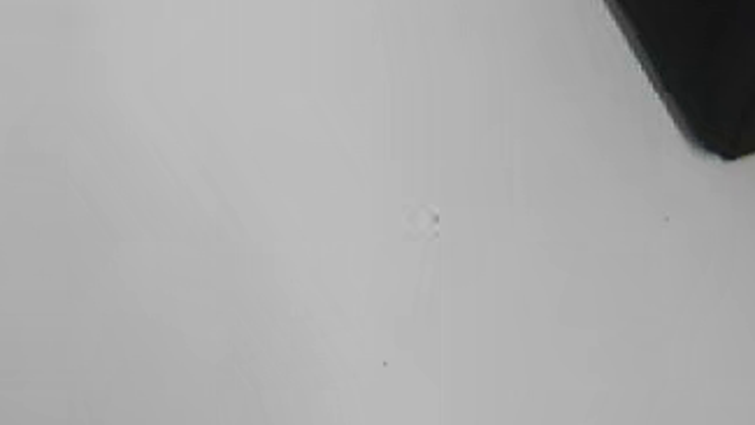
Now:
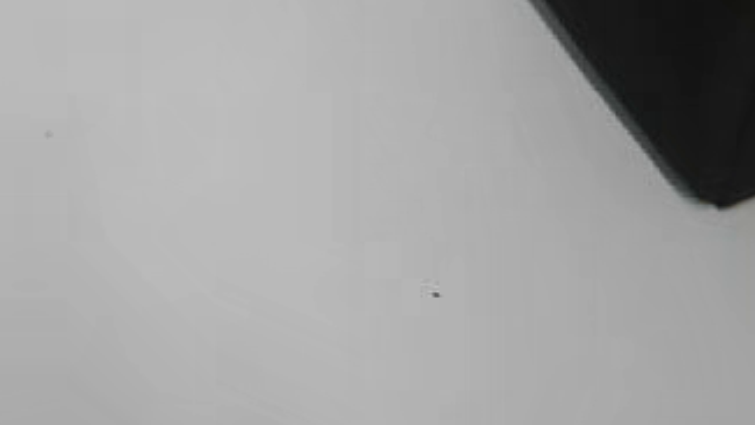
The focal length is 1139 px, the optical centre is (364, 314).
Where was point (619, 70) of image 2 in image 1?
[645, 10]
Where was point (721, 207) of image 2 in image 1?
[727, 159]
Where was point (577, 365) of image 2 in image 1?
[565, 302]
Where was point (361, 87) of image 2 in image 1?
out of view
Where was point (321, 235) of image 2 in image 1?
[333, 147]
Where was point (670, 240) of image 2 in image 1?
[671, 187]
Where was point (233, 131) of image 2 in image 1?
[256, 30]
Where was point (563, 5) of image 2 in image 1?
out of view
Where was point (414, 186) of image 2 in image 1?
[429, 107]
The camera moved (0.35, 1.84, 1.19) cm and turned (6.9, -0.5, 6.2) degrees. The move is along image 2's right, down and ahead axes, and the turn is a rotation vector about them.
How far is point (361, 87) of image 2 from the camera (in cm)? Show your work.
In image 1: out of view, so can't triangulate
Depth by eye ~ 42.3 cm
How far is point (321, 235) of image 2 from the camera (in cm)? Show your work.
In image 1: (333, 147)
Lens distortion: small
Corrected for the turn = (333, 147) rotated by (-6.9, 0.5, -6.2) degrees = (333, 289)
Parallax in y = 289 - 235 = 54 px
Pixels from centre = 289 - 314 = -25 px
Depth = (focal length * move down - pixels from centre * move ahead) / parallax = (1139 * 1.84 - (-25) * 1.19) / 54 = (2095.76 - (-29.75)) / 54 = 2125.51 / 54 = 39.4 cm
